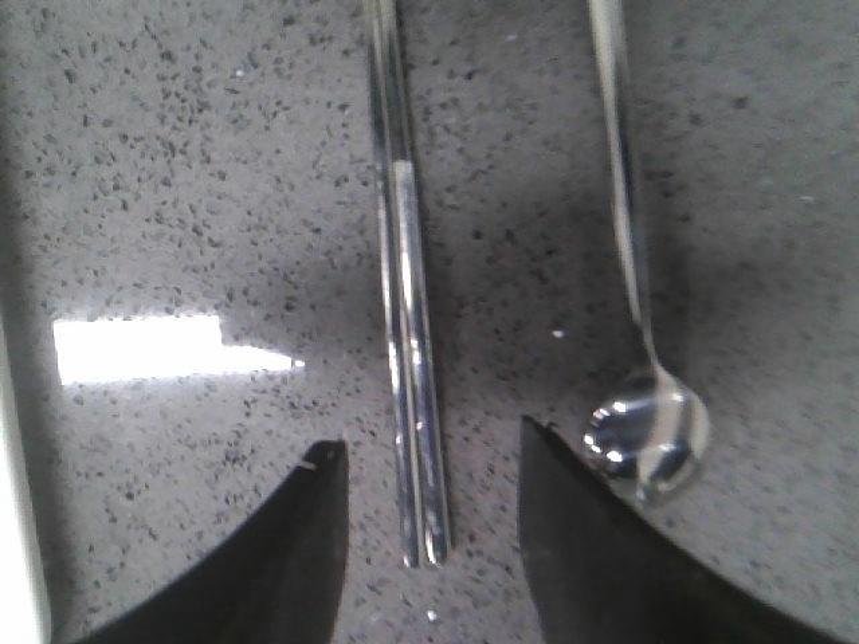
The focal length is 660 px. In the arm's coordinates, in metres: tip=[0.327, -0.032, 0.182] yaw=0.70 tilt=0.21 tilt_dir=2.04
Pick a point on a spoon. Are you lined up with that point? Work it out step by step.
Spoon: pixel (646, 439)
Where the gripper would land: (427, 383)
Offset right in the picture ≈ 0.063 m
Offset up in the picture ≈ -0.019 m
Picture right, in the arm's axes = (cos(yaw), sin(yaw)) = (cos(0.70), sin(0.70)) = (0.765, 0.644)
Picture up, in the arm's axes = (-sin(yaw), cos(yaw)) = (-0.644, 0.765)
Move = offset right · picture right + offset up · picture up = 0.063 · (0.765, 0.644) + (-0.019) · (-0.644, 0.765) = (0.060, 0.026) m
Goal = tip + move = (0.327, -0.032) + (0.060, 0.026) = (0.387, -0.006) m
Length of the move = √(0.060² + 0.026²) = 0.065 m
Lined up (within 0.02 m)? 0.065 ≥ 0.02, so no
